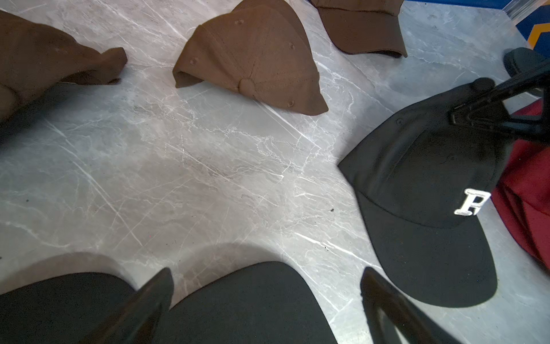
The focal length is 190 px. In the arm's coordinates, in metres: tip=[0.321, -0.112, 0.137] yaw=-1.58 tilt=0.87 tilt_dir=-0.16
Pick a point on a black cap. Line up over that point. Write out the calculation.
Black cap: pixel (422, 162)
Spot straight below the gripper: (252, 266)
Gap right in the image ≈ 0.184 m
Gap up in the image ≈ 0.098 m
Image right, in the arm's axes = (cos(yaw), sin(yaw)) = (cos(-1.58), sin(-1.58)) = (-0.009, -1.000)
Image up, in the arm's axes = (-sin(yaw), cos(yaw)) = (1.000, -0.009)
Move = gap right × image right + gap up × image up = 0.184 × (-0.009, -1.000) + 0.098 × (1.000, -0.009) = (0.096, -0.185) m
Target = tip + move = (0.321, -0.112) + (0.096, -0.185) = (0.417, -0.297) m
Length of the move = √(0.096² + (-0.185)²) = 0.208 m
Lined up before the move (within 0.02 m)? 0.208 ≥ 0.02, so no
